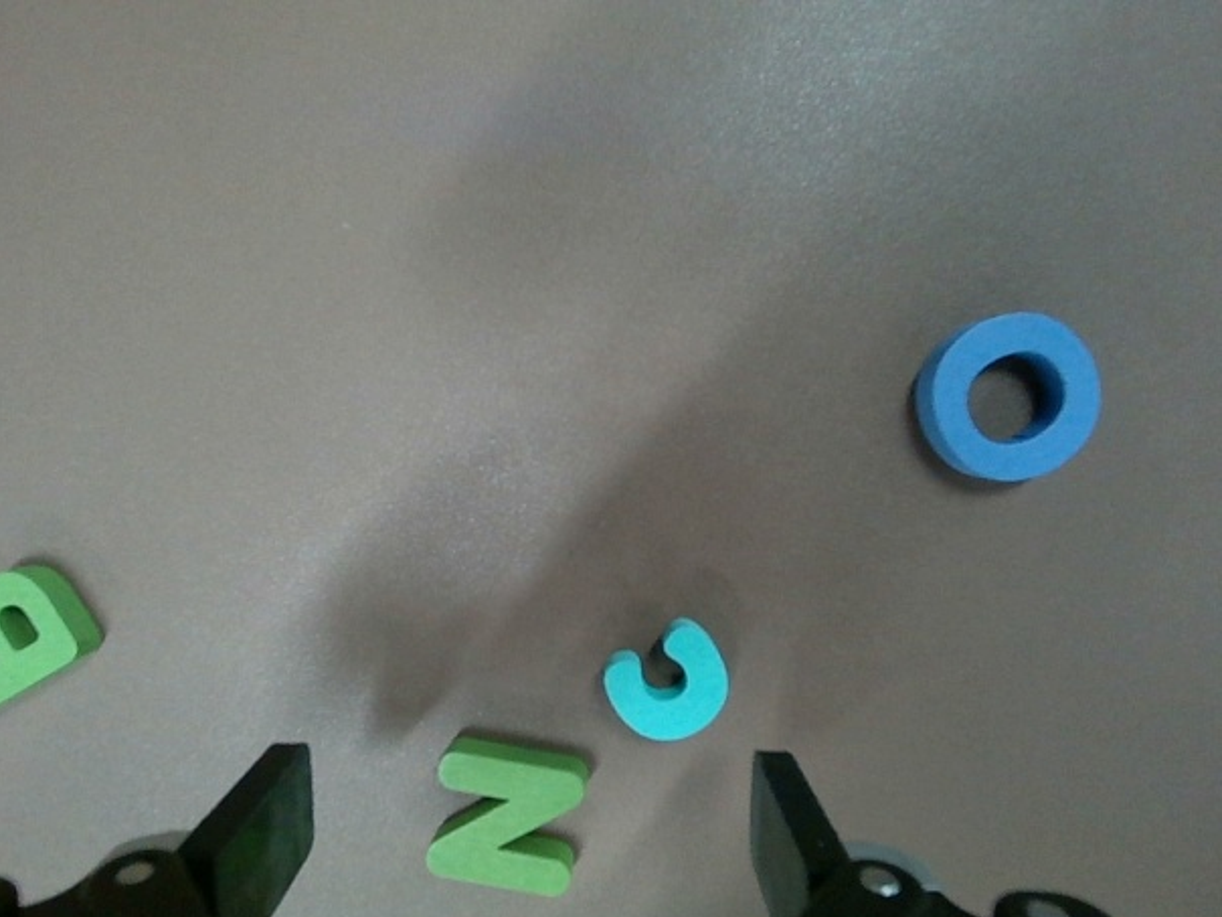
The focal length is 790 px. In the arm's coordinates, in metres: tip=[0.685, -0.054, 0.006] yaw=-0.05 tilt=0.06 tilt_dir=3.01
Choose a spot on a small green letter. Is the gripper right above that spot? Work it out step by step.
Small green letter: at (29, 626)
Going straight down, the gripper lands at: (533, 785)
Offset right in the picture ~ -0.112 m
Offset up in the picture ~ 0.034 m
Picture right, in the arm's axes = (cos(yaw), sin(yaw)) = (cos(-0.05), sin(-0.05)) = (0.999, -0.050)
Picture up, in the arm's axes = (-sin(yaw), cos(yaw)) = (0.050, 0.999)
Move = offset right * picture right + offset up * picture up = -0.112 * (0.999, -0.050) + 0.034 * (0.050, 0.999) = (-0.110, 0.040) m
Target = tip + move = (0.685, -0.054) + (-0.110, 0.040) = (0.575, -0.014) m
Distance to move = sqrt((-0.110)**2 + 0.040**2) = 0.117 m
Lined up (within 0.02 m)? 0.117 >= 0.02, so no
